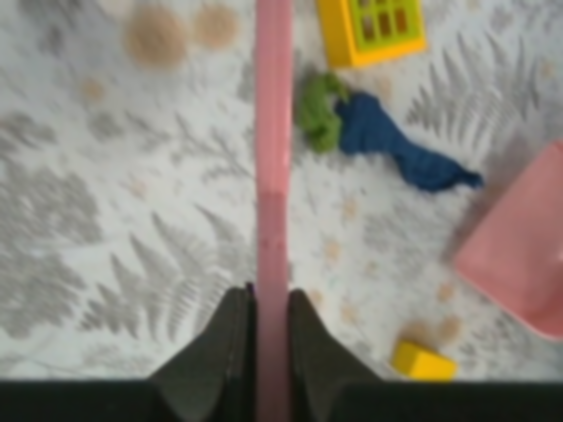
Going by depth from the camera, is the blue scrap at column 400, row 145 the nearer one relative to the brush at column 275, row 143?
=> No.
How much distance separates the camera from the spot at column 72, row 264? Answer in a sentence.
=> From the viewpoint of this photo, the spot at column 72, row 264 is 34.2 cm away.
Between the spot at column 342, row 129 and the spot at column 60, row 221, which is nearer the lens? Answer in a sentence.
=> Of the two, the spot at column 60, row 221 and the spot at column 342, row 129, the one nearest the camera is the spot at column 60, row 221.
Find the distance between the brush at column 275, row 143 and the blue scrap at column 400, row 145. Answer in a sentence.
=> Taking depth into account, the brush at column 275, row 143 and the blue scrap at column 400, row 145 are 28.2 cm apart.
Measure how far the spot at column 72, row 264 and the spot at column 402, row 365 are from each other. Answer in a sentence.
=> The spot at column 72, row 264 and the spot at column 402, row 365 sit about 28.4 cm from each other.
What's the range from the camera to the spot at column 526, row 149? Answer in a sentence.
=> The camera depth at the spot at column 526, row 149 is 51.0 cm.
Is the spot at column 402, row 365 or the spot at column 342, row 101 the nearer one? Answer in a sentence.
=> Of the two, the spot at column 402, row 365 and the spot at column 342, row 101, the one nearest the camera is the spot at column 342, row 101.
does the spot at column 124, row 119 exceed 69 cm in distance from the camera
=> No.
